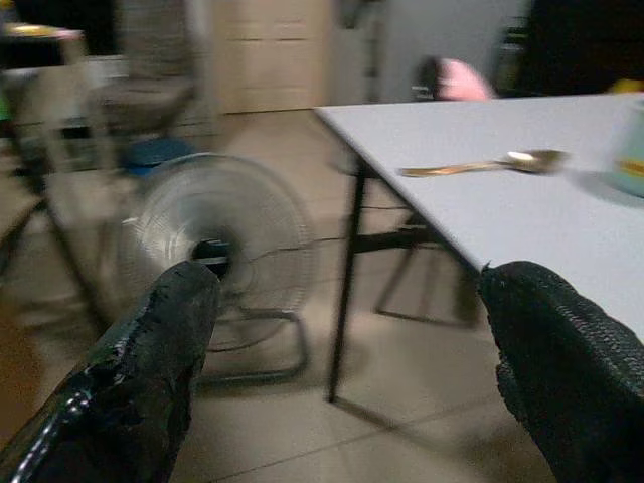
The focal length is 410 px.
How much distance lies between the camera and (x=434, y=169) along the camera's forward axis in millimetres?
466

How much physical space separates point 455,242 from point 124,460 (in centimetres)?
32.4

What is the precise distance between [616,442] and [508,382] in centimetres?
2.9

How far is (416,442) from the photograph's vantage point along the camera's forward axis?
2.864ft

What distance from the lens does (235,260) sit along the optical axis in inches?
36.85

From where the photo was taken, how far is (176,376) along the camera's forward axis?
0.07 meters

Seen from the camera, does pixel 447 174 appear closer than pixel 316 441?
Yes

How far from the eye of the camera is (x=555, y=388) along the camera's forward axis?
71mm

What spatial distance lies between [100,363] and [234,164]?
2.956ft

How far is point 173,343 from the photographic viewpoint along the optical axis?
7.3 centimetres

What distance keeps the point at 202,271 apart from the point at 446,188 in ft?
1.24

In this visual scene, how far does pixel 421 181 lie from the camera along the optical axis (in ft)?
1.46

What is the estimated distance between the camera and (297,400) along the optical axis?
94.1 cm

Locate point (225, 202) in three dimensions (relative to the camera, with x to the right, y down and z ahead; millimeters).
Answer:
(-219, -82, 935)

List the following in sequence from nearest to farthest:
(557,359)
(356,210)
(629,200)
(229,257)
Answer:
(557,359)
(629,200)
(356,210)
(229,257)

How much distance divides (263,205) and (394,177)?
0.53 m

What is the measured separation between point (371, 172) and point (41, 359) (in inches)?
37.44

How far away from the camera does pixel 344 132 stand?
57.0 centimetres

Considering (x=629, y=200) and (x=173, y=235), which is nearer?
(x=629, y=200)

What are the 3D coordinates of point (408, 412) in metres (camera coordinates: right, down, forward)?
(0.199, 0.396, 0.926)

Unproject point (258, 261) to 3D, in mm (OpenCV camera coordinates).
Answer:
(-146, 52, 943)

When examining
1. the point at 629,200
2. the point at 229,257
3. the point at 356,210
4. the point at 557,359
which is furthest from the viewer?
the point at 229,257
